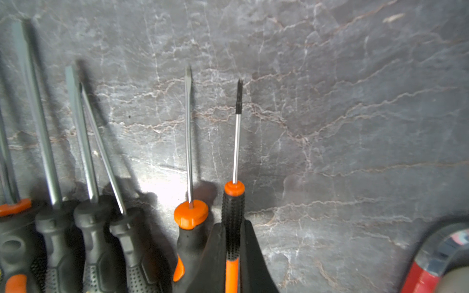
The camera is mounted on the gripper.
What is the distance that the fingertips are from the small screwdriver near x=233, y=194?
2.8 cm
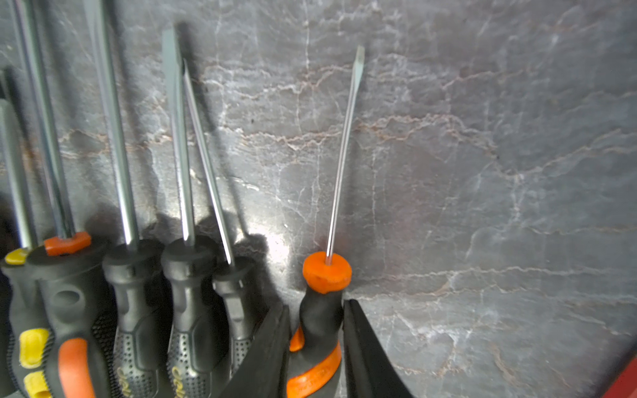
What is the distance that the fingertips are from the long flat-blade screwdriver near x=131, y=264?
7.9 cm
